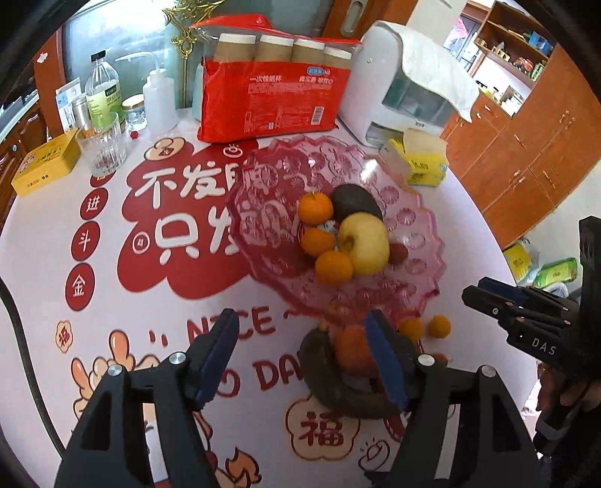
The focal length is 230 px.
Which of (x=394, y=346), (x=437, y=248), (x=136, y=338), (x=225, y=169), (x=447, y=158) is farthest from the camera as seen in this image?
(x=447, y=158)

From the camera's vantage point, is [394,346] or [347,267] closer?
[394,346]

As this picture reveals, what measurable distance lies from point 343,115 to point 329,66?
16.1 centimetres

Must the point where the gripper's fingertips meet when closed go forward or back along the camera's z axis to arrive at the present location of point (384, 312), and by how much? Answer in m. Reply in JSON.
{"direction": "forward", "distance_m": 0.081}

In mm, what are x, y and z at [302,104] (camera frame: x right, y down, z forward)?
(6, -272, 356)

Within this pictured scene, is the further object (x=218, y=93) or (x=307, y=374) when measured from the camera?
(x=218, y=93)

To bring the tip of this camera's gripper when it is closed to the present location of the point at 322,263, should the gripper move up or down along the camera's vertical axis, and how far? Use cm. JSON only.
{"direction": "up", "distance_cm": 2.6}

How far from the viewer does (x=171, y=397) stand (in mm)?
55

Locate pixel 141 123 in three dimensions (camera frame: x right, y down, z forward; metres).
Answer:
(-0.315, -0.262, 0.326)

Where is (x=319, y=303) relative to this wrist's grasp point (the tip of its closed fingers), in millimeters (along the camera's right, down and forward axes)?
(18, 7, 66)

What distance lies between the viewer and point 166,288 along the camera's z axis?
0.737 ft

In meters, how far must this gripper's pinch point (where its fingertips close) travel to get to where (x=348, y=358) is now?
0.10

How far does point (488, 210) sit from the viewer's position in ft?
4.45

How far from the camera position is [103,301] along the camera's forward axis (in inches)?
7.57

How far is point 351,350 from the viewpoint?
199 millimetres

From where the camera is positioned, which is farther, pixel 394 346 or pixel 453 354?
pixel 453 354

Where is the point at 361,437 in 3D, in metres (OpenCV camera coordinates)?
(0.071, 0.206, 0.193)

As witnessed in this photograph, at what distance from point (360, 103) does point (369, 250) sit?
35.2cm

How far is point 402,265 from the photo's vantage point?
281 millimetres

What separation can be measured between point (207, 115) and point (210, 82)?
0.06 meters

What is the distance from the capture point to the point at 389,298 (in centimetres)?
23.5

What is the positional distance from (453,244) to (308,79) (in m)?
0.41

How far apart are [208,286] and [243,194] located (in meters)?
0.11

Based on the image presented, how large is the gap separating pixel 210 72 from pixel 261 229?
0.840ft

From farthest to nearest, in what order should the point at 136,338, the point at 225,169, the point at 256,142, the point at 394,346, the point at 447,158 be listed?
the point at 447,158
the point at 256,142
the point at 225,169
the point at 136,338
the point at 394,346

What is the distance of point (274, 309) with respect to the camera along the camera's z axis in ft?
0.81

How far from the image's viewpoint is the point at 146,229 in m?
0.25
